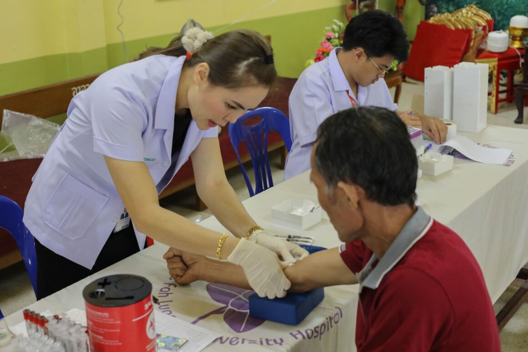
measured depth of the female healthcare worker @ <148, 157> (m): 2.51
estimated 3D distance, the paper document @ <472, 150> to the female healthcare worker @ <148, 157> (m): 1.34
the paper document @ <472, 150> long side (m): 0.30
the white foam box @ <470, 96> estimated length (m): 0.27
direct distance the blue foam arm rest @ <288, 303>–the white latex glove @ <261, 269> (m): 0.11
the white latex glove @ <261, 269> camera depth (m): 2.25
